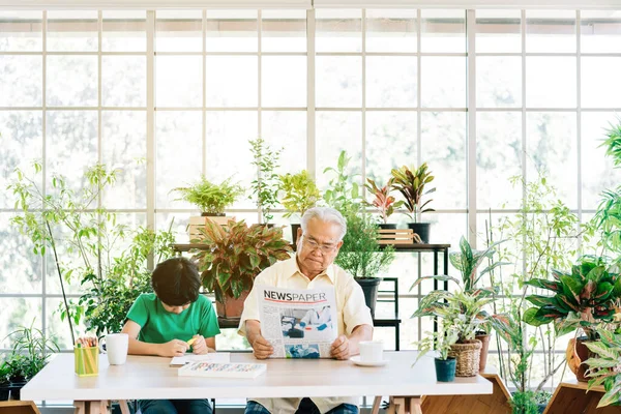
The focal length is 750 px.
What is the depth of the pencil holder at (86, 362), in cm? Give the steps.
Endpoints: (86, 346), (86, 375)
True span ~ 11.2 cm
Span in the image = 375 - 346 = 29 px
Depth = focal length * true span / span in the image = 750 * 11.2 / 29 = 289.7 cm
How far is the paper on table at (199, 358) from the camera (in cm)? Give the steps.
Endpoints: (170, 361), (229, 356)
True span ~ 24.7 cm
Span in the image = sqrt((229 - 170)**2 + (361 - 356)**2) = 59 px
Depth = focal length * true span / span in the image = 750 * 24.7 / 59 = 314.0 cm
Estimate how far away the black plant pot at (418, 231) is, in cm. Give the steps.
Endpoints: (408, 227), (430, 227)
True span ~ 14.1 cm
Span in the image = 430 - 408 = 22 px
Depth = focal length * true span / span in the image = 750 * 14.1 / 22 = 480.7 cm
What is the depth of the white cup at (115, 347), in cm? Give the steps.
Endpoints: (115, 333), (115, 365)
True span ~ 12.9 cm
Span in the image = 365 - 333 = 32 px
Depth = focal length * true span / span in the image = 750 * 12.9 / 32 = 302.3 cm
